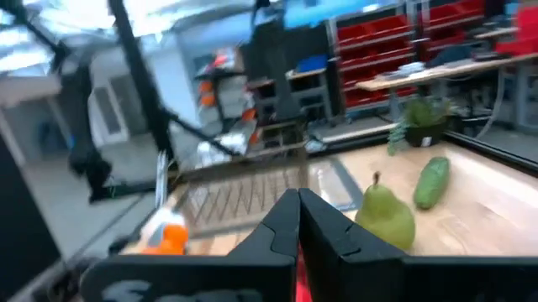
Lining the jaws up with the green pear requires a translation of 125 millimetres right and 130 millimetres down.
The green cucumber sits 406 millimetres from the gripper's fingertips.
Only counting the approach direction, the green pear is forward of the fingertip plane by 180 millimetres.
